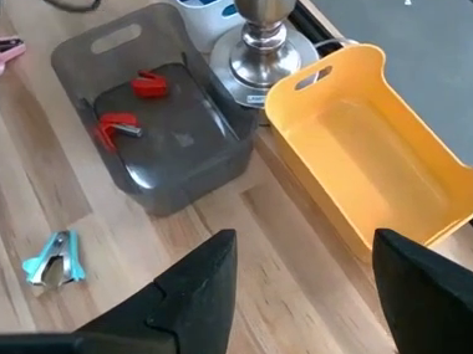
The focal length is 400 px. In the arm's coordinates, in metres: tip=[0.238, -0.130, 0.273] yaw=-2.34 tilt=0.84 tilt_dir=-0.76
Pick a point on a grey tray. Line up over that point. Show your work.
Grey tray: at (169, 164)
Going straight down, the gripper lands at: (287, 343)
Error right in the image ≈ -0.124 m
Error up in the image ≈ 0.179 m
Image right, in the arm's axes = (cos(yaw), sin(yaw)) = (cos(-2.34), sin(-2.34)) = (-0.696, -0.718)
Image up, in the arm's axes = (-sin(yaw), cos(yaw)) = (0.718, -0.696)
Move = error right × image right + error up × image up = -0.124 × (-0.696, -0.718) + 0.179 × (0.718, -0.696) = (0.215, -0.036) m
Goal = tip + move = (0.238, -0.130) + (0.215, -0.036) = (0.453, -0.166) m
Length of the move = √(0.215² + (-0.036)²) = 0.218 m
Already lined up (within 0.02 m)? 0.218 ≥ 0.02, so no
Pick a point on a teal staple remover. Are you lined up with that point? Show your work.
Teal staple remover: at (61, 244)
Going straight down, the gripper lands at: (287, 343)
Error right in the image ≈ -0.216 m
Error up in the image ≈ 0.086 m
Image right, in the arm's axes = (cos(yaw), sin(yaw)) = (cos(-2.34), sin(-2.34)) = (-0.696, -0.718)
Image up, in the arm's axes = (-sin(yaw), cos(yaw)) = (0.718, -0.696)
Move = error right × image right + error up × image up = -0.216 × (-0.696, -0.718) + 0.086 × (0.718, -0.696) = (0.212, 0.095) m
Goal = tip + move = (0.238, -0.130) + (0.212, 0.095) = (0.450, -0.035) m
Length of the move = √(0.212² + 0.095²) = 0.232 m
Lined up (within 0.02 m)? 0.232 ≥ 0.02, so no
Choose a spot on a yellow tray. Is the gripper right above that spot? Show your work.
Yellow tray: at (380, 173)
Going straight down, the gripper lands at: (287, 343)
Error right in the image ≈ 0.102 m
Error up in the image ≈ 0.170 m
Image right, in the arm's axes = (cos(yaw), sin(yaw)) = (cos(-2.34), sin(-2.34)) = (-0.696, -0.718)
Image up, in the arm's axes = (-sin(yaw), cos(yaw)) = (0.718, -0.696)
Move = error right × image right + error up × image up = 0.102 × (-0.696, -0.718) + 0.170 × (0.718, -0.696) = (0.051, -0.192) m
Goal = tip + move = (0.238, -0.130) + (0.051, -0.192) = (0.289, -0.322) m
Length of the move = √(0.051² + (-0.192)²) = 0.199 m
Lined up (within 0.02 m)? 0.199 ≥ 0.02, so no
